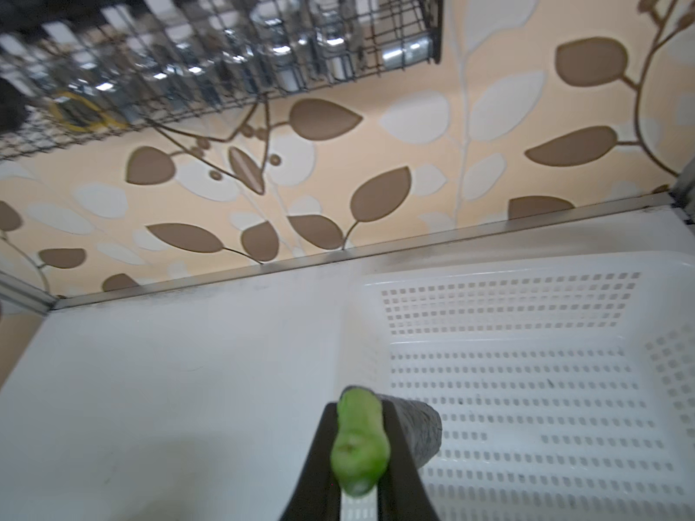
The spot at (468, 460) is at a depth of 30.0 centimeters.
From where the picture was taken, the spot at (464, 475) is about 29.5 centimeters away.
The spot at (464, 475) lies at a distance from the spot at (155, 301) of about 56.4 centimeters.
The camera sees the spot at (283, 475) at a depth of 34.6 centimeters.
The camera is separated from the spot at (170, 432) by 41.6 centimeters.
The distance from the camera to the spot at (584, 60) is 28.4 centimeters.
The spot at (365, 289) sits 32.8 centimeters from the camera.
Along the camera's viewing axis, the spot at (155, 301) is 56.5 centimeters out.
